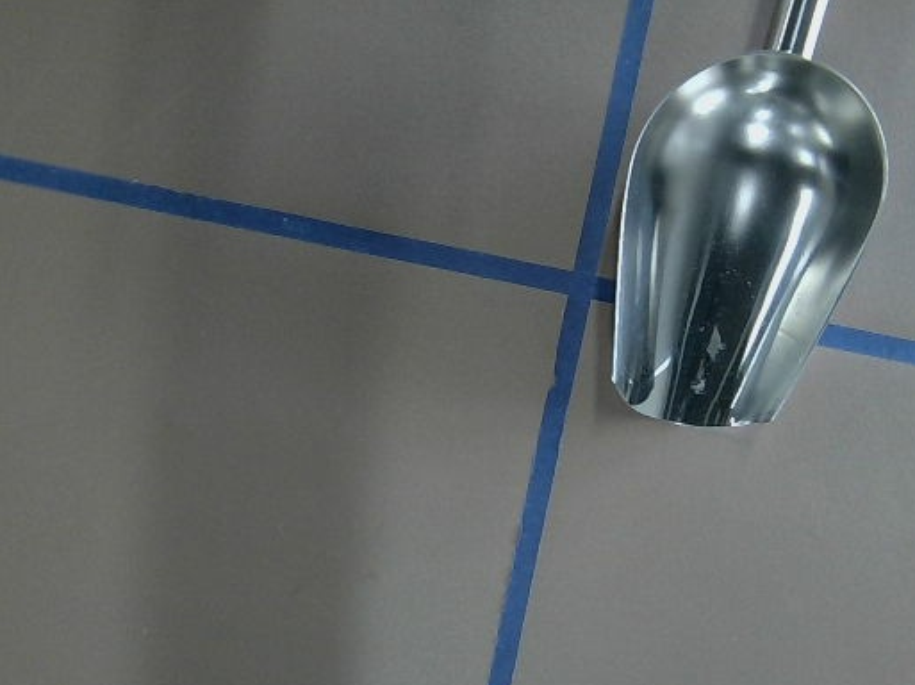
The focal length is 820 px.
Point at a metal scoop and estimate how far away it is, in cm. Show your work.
Position in the image: (755, 181)
Endpoints: (640, 136), (869, 228)
Span in pixels = sqrt((869 - 640)**2 + (228 - 136)**2) = 247 px
Actual span ~ 9.3 cm
Depth = focal length * actual span / span in pixels = 820 * 9.3 / 247 = 30.9 cm
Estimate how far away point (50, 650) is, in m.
0.344
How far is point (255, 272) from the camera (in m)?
0.340
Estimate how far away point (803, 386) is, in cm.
35.4
